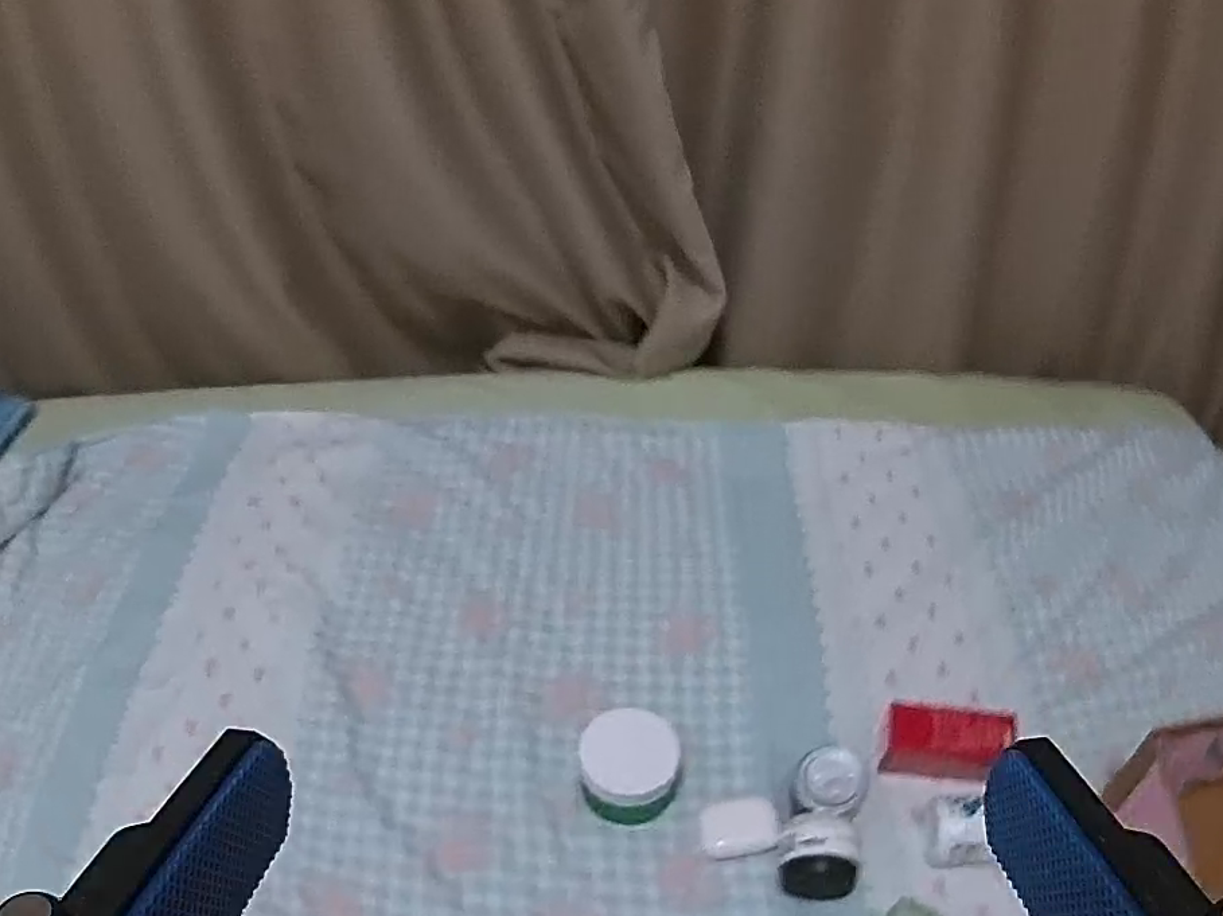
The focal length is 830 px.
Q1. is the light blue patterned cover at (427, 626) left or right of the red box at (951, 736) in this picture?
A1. left

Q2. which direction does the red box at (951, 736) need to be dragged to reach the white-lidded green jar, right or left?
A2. left

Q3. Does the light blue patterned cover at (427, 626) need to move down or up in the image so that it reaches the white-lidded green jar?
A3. down

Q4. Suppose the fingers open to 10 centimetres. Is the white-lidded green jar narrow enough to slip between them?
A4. yes

